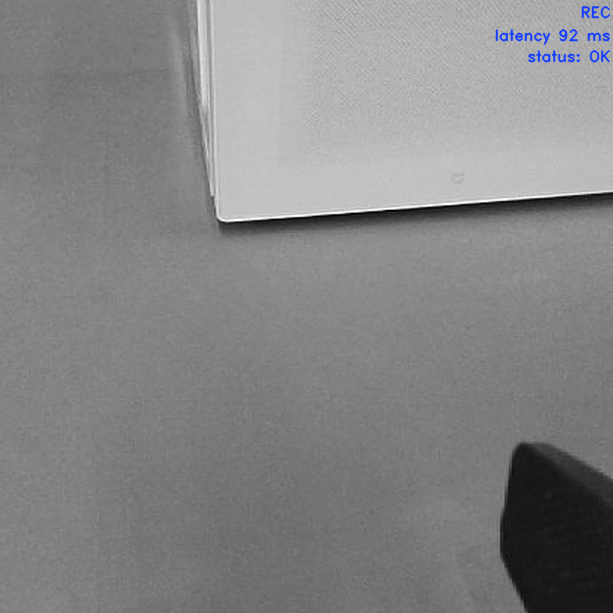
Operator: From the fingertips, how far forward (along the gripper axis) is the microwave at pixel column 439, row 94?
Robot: about 0.397 meters
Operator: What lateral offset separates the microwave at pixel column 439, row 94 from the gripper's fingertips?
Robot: right 0.154 meters
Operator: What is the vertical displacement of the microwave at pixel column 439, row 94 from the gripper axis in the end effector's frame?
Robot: up 0.036 meters
